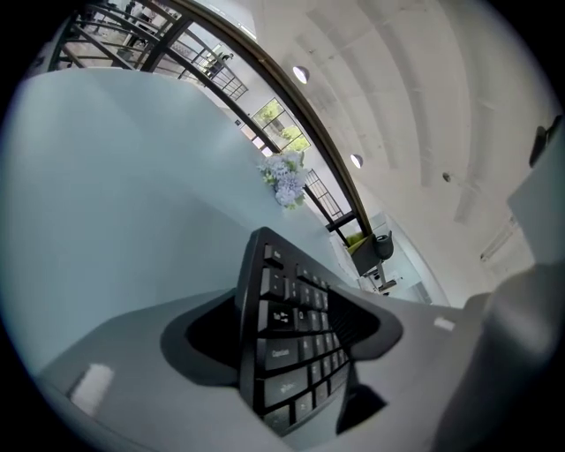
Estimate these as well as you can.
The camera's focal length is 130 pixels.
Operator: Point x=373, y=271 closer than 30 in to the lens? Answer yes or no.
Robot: no
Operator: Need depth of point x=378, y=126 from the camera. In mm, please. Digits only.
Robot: 2649
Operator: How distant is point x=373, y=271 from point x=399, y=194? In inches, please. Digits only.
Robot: 119.5
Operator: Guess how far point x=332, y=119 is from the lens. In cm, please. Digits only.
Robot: 401.5
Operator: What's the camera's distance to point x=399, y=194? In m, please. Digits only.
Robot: 3.145
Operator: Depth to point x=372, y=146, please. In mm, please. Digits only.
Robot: 3344
